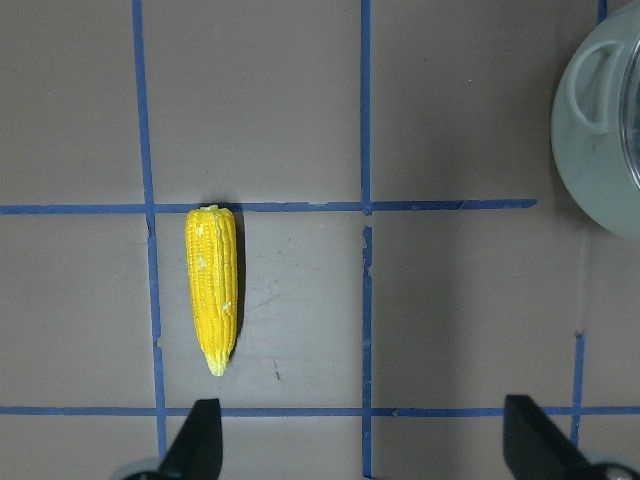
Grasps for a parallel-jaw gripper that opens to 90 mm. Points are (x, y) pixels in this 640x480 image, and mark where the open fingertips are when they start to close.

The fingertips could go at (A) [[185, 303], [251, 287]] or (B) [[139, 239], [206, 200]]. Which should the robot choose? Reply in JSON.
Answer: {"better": "A", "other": "slips"}

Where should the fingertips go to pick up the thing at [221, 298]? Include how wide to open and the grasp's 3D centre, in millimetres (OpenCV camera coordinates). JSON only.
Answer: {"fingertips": [[187, 290], [248, 289]], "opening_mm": 68, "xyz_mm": [-117, 56, 508]}

